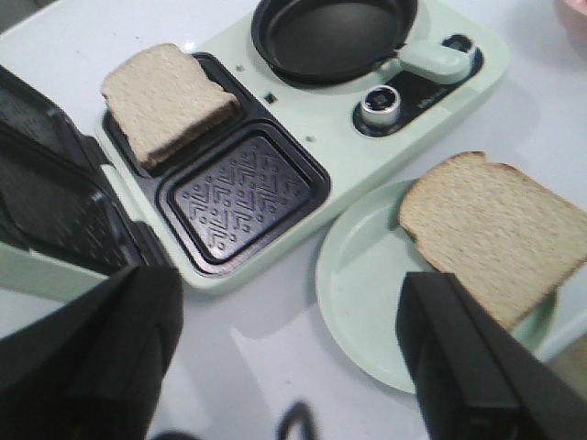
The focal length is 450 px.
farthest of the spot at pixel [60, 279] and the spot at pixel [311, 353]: spot at pixel [311, 353]
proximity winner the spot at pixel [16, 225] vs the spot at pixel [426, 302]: spot at pixel [426, 302]
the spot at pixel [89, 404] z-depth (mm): 72
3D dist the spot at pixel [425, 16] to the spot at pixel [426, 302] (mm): 414
